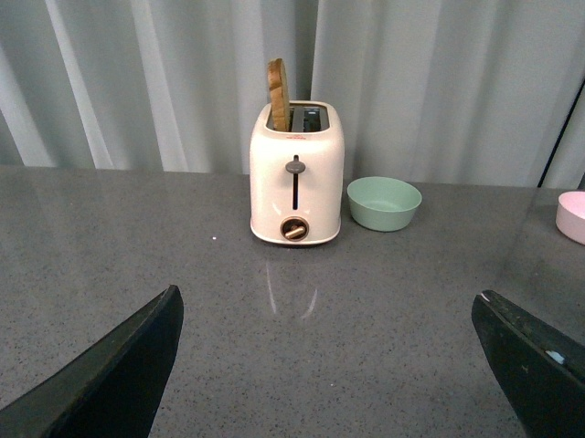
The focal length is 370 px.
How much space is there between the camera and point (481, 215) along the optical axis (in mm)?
632

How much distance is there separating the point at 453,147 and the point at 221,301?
1.779 feet

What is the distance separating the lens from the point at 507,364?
0.086 m

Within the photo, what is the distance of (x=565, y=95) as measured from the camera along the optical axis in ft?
2.086

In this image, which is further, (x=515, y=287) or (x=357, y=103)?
(x=357, y=103)

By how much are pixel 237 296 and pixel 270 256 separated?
8.9 centimetres

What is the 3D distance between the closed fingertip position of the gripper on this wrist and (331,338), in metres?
0.314

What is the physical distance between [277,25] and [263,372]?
0.519 m

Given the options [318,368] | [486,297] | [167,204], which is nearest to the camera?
[486,297]

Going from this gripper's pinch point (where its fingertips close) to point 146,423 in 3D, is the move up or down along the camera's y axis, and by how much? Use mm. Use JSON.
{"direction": "down", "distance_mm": 25}

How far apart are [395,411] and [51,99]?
806 mm

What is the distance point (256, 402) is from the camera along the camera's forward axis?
332 millimetres

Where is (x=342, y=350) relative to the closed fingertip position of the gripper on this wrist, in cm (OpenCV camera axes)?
(4.4, 11.2, 28.1)

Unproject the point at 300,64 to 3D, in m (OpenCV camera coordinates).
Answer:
(0.014, -0.280, 0.636)

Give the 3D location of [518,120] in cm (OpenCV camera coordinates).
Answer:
(41.8, -19.1, 66.7)

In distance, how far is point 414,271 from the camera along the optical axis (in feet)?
1.631

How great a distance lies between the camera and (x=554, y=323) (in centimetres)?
42.1

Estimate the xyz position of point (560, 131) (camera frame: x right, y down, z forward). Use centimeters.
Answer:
(51.2, -17.6, 68.8)

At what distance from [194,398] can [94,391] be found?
30.7 centimetres

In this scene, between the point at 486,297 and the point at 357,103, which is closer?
the point at 486,297

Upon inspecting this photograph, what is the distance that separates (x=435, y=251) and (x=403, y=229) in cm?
6.8

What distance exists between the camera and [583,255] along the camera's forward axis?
0.537m

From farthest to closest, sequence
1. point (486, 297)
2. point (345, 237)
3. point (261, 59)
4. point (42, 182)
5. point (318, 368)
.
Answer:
point (42, 182)
point (261, 59)
point (345, 237)
point (318, 368)
point (486, 297)

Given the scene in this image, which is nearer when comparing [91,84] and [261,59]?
[261,59]

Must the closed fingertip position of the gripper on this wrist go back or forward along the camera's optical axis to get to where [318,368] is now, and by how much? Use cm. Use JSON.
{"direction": "forward", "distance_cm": 26.2}

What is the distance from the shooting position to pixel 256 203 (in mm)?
507

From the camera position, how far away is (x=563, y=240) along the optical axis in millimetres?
571
